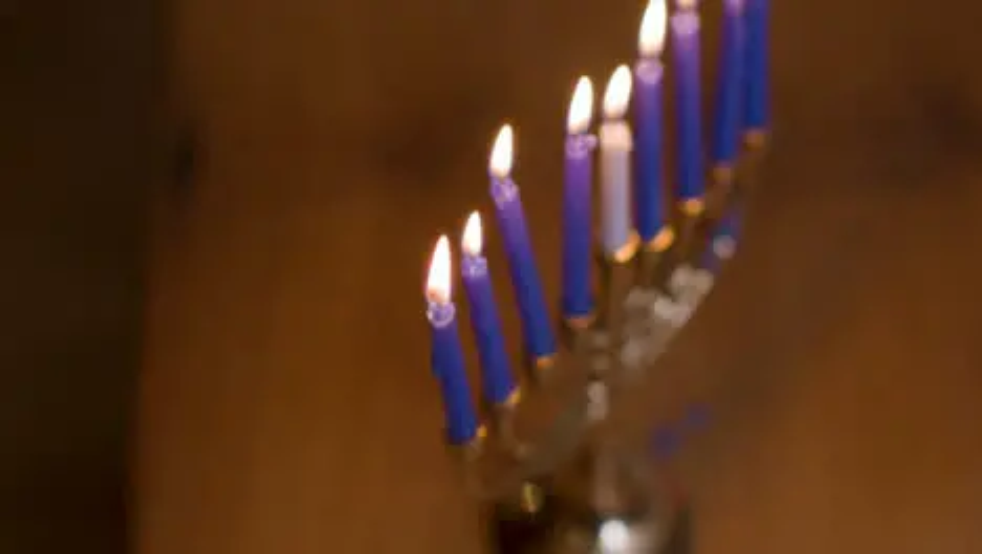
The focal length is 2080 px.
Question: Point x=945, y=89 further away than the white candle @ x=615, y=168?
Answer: Yes.

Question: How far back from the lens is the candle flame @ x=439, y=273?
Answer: 624 millimetres.

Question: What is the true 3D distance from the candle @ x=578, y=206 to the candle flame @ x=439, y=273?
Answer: 47 millimetres.

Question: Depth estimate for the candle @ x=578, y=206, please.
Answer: 629 millimetres.

